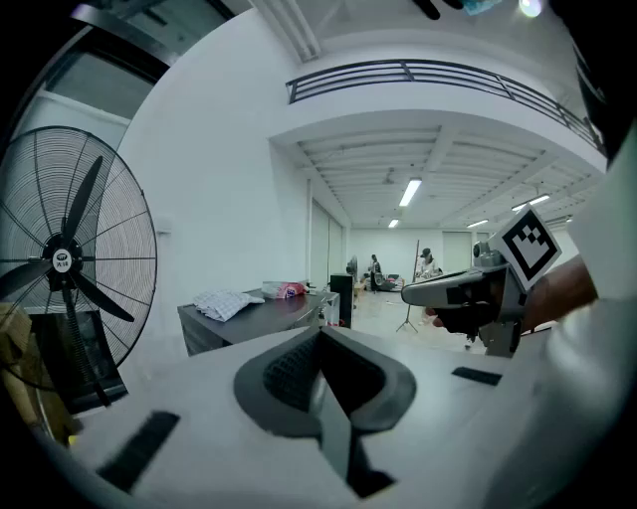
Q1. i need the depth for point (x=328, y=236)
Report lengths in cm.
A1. 415.9 cm

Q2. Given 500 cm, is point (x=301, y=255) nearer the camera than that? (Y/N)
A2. Y

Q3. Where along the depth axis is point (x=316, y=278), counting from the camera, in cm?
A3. 318.9 cm

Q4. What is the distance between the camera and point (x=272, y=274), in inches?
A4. 62.4 in

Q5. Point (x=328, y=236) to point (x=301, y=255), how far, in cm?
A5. 203.6 cm

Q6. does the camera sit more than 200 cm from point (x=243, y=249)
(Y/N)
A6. N

